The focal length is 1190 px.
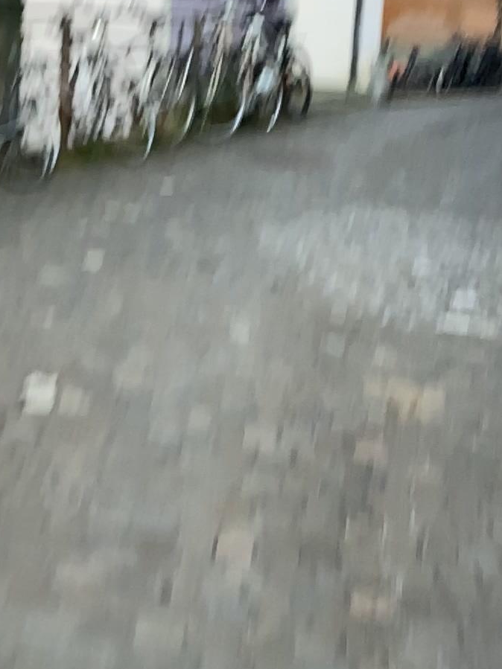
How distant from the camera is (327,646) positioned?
240cm

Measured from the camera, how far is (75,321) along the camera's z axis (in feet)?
13.9

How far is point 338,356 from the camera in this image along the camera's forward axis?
4.12 meters

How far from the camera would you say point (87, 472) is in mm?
3064

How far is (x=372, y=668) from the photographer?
2.34 m

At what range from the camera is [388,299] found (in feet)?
15.7

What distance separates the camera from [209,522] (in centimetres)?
287

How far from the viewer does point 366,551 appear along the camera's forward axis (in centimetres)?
281
